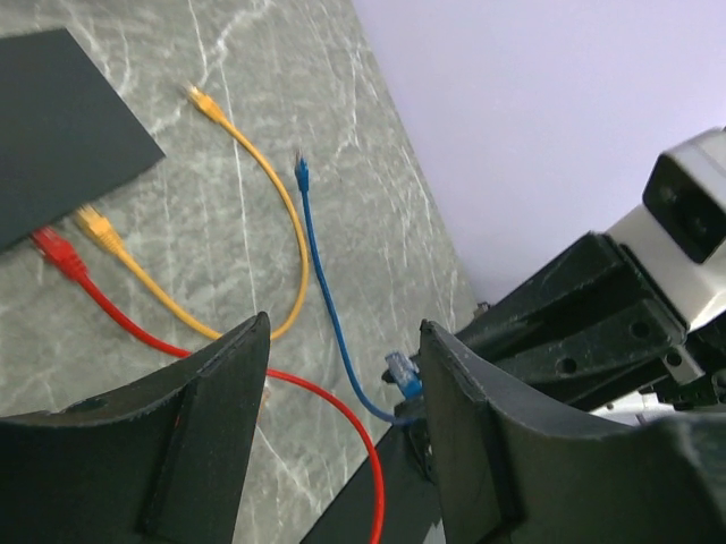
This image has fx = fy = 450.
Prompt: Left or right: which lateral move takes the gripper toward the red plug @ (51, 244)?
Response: Left.

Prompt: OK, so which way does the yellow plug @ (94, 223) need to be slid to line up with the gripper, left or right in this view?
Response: Right.

